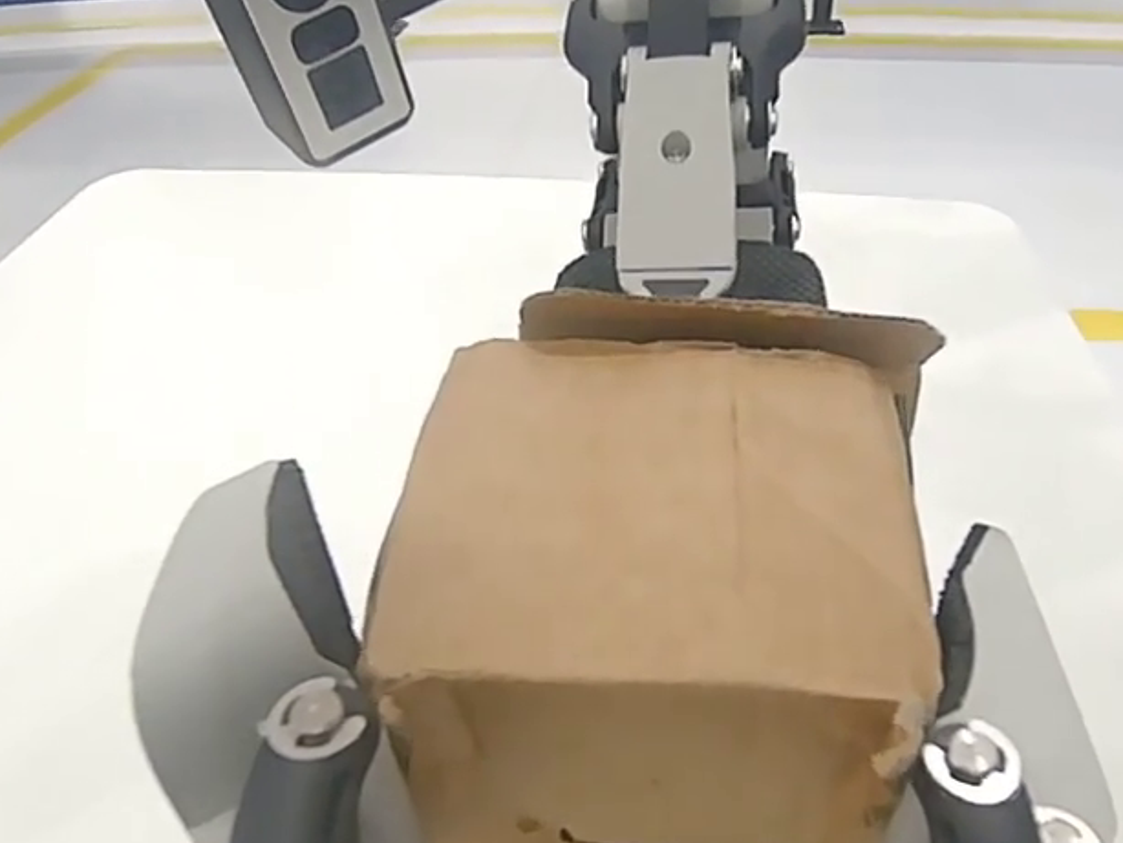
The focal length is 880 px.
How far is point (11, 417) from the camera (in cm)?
38.3
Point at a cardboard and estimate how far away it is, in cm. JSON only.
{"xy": [650, 657], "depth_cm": 9.2}
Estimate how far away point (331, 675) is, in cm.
9.1
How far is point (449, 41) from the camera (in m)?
2.71
